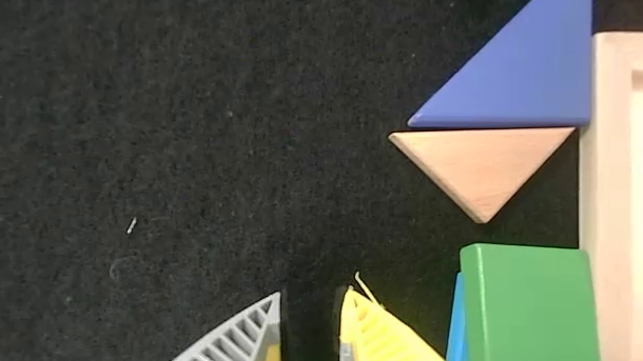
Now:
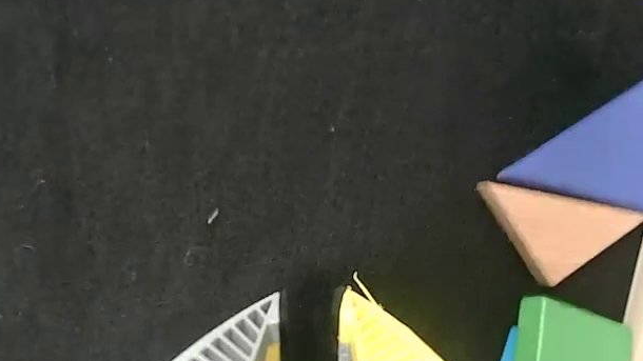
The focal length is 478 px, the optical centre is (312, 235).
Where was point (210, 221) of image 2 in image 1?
[129, 228]
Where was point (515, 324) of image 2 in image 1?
[460, 271]
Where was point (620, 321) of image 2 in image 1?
[575, 246]
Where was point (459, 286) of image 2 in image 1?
[393, 242]
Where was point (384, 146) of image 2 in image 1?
[287, 115]
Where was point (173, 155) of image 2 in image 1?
[79, 170]
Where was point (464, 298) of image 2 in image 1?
[401, 252]
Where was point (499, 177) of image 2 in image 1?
[410, 124]
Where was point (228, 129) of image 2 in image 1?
[127, 133]
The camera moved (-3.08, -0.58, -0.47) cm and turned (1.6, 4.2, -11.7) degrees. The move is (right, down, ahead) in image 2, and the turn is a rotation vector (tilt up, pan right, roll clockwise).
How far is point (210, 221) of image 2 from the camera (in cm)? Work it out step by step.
Match in image 1: (129, 228)
Lens distortion: small
Without the rotation = (129, 228) rotated by (-1.6, -4.2, 11.7) degrees = (92, 200)
Disparity in x = 92 - 210 = -118 px
Pixels from centre = 92 - 312 = -220 px
Depth = (focal length * move right - pixels from centre * move ahead) / disparity = (478 * (-3.08) - (-220) * (-0.47)) / (-118) = (-1472.24 - 103.4) / (-118) = -1575.64 / (-118) = 13.4 cm
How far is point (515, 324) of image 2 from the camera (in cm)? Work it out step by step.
Match in image 1: (460, 271)
Lens distortion: small
Without the rotation = (460, 271) rotated by (-1.6, -4.2, 11.7) degrees = (412, 309)
Disparity in x = 412 - 515 = -103 px
Pixels from centre = 412 - 312 = 100 px
Depth = (focal length * move right - pixels from centre * move ahead) / disparity = (478 * (-3.08) - 100 * (-0.47)) / (-103) = (-1472.24 - (-47)) / (-103) = -1425.24 / (-103) = 13.8 cm
